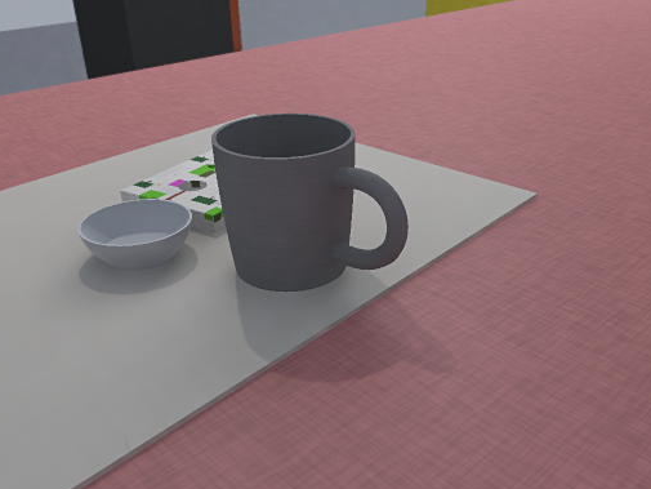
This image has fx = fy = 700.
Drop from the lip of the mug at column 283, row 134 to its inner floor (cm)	7
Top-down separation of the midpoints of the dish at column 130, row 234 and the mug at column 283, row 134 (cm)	9
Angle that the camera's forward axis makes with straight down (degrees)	63
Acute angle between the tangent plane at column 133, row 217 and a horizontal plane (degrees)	62
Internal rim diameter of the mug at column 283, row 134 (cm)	7
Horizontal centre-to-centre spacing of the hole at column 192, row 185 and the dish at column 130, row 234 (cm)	7
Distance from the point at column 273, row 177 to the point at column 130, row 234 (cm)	13
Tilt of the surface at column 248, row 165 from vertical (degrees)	1
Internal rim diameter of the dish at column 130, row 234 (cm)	6
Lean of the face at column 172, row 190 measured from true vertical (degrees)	89
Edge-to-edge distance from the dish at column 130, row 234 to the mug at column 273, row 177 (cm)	2
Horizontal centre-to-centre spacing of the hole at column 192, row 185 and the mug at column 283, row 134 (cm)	11
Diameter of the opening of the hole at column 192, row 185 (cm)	2
